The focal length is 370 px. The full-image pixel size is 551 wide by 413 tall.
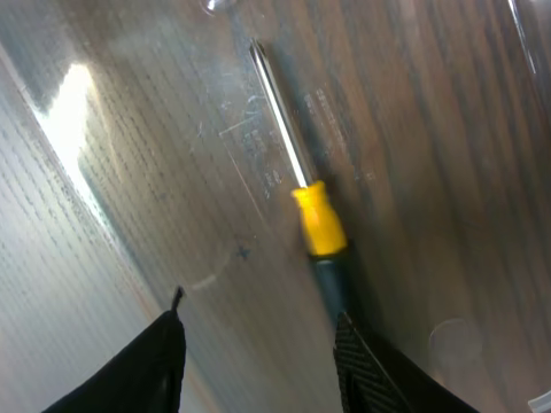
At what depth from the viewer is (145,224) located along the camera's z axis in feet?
0.479

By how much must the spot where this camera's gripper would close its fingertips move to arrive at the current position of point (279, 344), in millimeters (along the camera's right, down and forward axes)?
(6, 24, 63)

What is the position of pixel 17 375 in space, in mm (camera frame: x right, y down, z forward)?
(-122, 80, 169)

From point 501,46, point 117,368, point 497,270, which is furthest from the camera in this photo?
point 497,270

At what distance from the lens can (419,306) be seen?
0.151 m

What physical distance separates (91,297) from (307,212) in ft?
0.326

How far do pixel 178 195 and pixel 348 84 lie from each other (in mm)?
74

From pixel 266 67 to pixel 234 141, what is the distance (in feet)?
0.093

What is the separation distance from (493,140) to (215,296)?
4.69 inches

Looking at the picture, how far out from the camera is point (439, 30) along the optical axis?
124 mm

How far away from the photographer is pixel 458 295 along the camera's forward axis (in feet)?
0.487

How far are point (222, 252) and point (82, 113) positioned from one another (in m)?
0.075

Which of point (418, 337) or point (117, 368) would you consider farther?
point (418, 337)

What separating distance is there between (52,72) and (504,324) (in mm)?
199

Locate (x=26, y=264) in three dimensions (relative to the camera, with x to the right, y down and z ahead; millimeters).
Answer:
(-106, 25, 153)

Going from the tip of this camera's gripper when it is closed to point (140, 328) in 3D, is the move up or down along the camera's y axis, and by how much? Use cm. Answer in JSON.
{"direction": "down", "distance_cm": 1.9}

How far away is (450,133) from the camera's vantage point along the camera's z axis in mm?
133

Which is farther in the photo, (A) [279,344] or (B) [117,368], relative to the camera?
(A) [279,344]

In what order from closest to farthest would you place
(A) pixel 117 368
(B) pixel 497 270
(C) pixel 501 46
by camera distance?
(A) pixel 117 368
(C) pixel 501 46
(B) pixel 497 270

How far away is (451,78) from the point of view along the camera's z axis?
0.419 ft

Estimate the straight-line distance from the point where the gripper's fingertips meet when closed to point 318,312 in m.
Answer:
0.063

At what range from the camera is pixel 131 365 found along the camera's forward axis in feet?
0.211

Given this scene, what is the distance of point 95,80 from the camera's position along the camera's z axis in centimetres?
13.2

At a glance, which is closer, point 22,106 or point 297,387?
point 22,106

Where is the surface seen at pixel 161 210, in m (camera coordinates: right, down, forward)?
(-0.045, 0.002, 0.144)

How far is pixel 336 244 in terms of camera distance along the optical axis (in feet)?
0.464

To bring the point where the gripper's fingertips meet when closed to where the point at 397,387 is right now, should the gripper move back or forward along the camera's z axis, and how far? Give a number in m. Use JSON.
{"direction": "back", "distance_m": 0.032}
